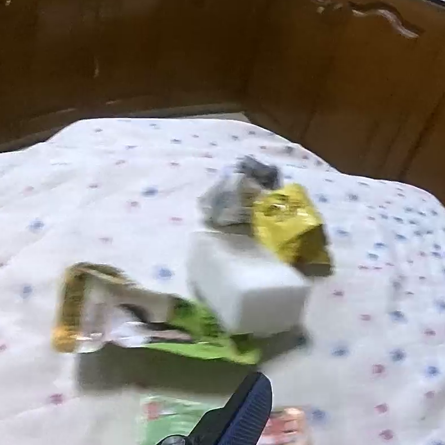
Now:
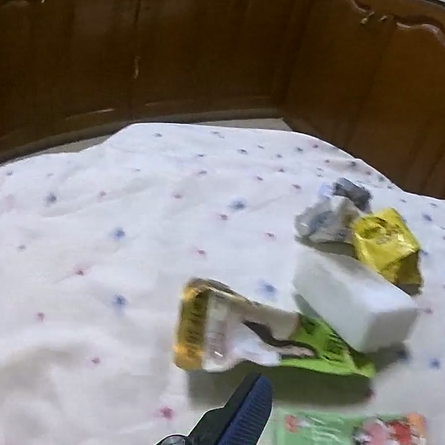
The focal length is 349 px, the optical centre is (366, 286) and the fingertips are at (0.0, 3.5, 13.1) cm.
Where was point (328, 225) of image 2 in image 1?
[230, 205]
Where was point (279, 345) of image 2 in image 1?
[156, 328]
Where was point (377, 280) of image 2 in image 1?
[266, 258]
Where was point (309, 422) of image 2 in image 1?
[173, 410]
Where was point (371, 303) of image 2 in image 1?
[243, 281]
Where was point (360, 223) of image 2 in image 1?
[263, 201]
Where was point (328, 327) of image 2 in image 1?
[205, 310]
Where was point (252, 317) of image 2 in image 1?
[128, 299]
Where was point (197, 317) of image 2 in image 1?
[75, 300]
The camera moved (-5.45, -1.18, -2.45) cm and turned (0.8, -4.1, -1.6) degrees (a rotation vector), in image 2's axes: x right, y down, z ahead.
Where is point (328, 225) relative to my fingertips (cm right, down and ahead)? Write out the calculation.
Same point in image 1: (230, 205)
Lens distortion: too large to triangulate
Depth by eye ≈ 27.5 cm
Right of the camera = (x - centre x) * depth / focal length = (328 - 366) * 27.5 / 349 = -3.0 cm
Down from the camera = (y - centre y) * depth / focal length = (225 - 286) * 27.5 / 349 = -4.8 cm
Offset = (right, down, depth) - fingertips = (-3.0, -4.8, 27.5) - (0.0, 3.5, 13.1) = (-3.0, -8.3, 14.4) cm
Between the fingers? no
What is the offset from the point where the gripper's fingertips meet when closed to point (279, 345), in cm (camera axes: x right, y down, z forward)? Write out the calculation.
Same point in image 1: (156, 328)
Lens distortion: too large to triangulate
Depth by eye ≈ 19.6 cm
Right of the camera = (x - centre x) * depth / focal length = (279 - 366) * 19.6 / 349 = -4.9 cm
Down from the camera = (y - centre y) * depth / focal length = (345 - 286) * 19.6 / 349 = 3.3 cm
Offset = (right, down, depth) - fingertips = (-4.9, 3.3, 19.6) - (0.0, 3.5, 13.1) = (-4.9, -0.2, 6.5) cm
Between the fingers? no
